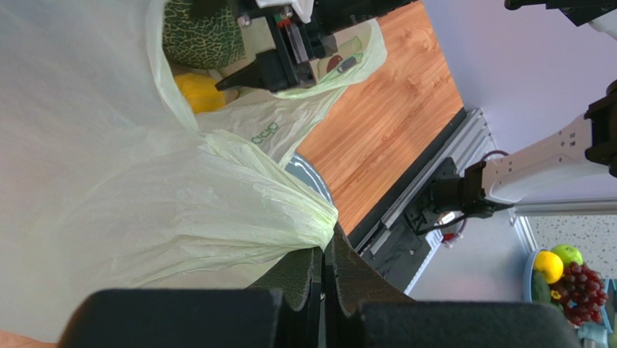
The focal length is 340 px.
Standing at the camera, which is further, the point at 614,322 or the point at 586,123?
the point at 614,322

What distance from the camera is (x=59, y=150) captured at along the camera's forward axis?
0.299 m

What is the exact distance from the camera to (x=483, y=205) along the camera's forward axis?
21.45 inches

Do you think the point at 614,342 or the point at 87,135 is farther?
the point at 614,342

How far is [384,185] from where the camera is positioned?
0.580 meters

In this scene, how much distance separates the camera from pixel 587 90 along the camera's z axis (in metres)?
0.659

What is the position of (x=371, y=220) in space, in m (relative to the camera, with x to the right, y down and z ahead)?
(0.104, 0.076, 0.557)

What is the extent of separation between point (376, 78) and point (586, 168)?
0.341 meters

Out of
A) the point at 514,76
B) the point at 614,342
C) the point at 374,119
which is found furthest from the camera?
the point at 614,342

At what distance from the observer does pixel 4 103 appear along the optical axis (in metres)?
0.289

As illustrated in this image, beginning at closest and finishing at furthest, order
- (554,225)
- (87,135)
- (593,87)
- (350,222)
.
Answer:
(87,135), (350,222), (593,87), (554,225)

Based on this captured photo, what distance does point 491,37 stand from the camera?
2.336 feet

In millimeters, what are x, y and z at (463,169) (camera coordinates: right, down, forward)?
(342, -10, 738)

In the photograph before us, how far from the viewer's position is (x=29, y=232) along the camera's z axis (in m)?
0.292

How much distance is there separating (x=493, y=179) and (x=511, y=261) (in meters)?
0.448

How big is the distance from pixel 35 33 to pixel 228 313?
0.369 m

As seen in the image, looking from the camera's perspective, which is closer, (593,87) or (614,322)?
(593,87)

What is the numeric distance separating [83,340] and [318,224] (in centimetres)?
9.7

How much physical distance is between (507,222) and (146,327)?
3.184 ft

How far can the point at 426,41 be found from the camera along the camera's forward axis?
0.708 meters

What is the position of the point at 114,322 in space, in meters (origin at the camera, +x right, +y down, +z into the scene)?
(-0.018, 0.014, 0.032)

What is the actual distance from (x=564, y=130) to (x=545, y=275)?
1.990ft

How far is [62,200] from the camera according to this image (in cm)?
29.7
